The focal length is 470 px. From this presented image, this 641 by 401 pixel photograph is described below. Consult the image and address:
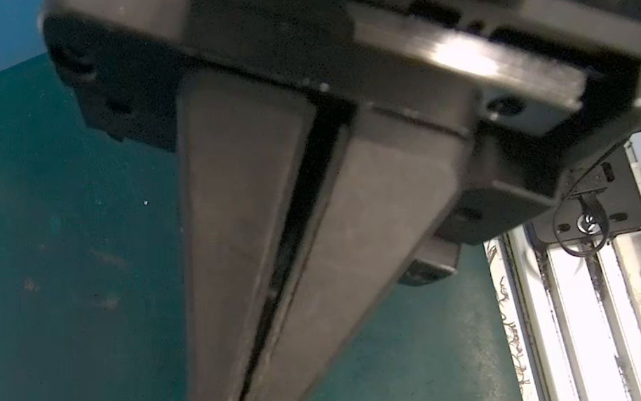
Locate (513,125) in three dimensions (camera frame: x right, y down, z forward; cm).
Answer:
(3.5, -1.1, 10.8)

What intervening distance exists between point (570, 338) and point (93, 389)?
1.299ft

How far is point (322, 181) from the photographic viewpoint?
0.091 metres

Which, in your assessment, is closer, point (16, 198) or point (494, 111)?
point (494, 111)

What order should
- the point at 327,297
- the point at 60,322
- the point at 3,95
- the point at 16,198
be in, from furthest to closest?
the point at 3,95 → the point at 16,198 → the point at 60,322 → the point at 327,297

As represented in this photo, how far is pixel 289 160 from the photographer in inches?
3.67

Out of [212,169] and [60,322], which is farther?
[60,322]

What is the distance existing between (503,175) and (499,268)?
33.6 cm

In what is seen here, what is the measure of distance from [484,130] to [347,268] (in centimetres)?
3.9

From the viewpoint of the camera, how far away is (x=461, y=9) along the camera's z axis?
10.3 cm

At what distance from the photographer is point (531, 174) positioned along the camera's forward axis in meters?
0.110

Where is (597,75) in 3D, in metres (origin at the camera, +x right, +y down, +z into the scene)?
(0.049, -0.019, 0.112)

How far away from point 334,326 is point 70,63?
73 millimetres

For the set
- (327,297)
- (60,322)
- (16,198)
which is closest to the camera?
(327,297)

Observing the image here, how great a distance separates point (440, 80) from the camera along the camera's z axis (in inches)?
3.85

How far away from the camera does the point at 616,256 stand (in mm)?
420

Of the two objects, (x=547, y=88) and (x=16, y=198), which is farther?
(x=16, y=198)

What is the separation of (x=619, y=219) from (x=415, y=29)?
1.258 feet

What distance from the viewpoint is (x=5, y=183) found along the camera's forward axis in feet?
1.680

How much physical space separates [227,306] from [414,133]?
0.044 meters

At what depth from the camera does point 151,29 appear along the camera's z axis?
0.089 metres

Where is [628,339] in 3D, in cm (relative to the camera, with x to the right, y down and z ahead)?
(21.3, 9.8, 39.2)

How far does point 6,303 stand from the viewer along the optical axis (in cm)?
43.9
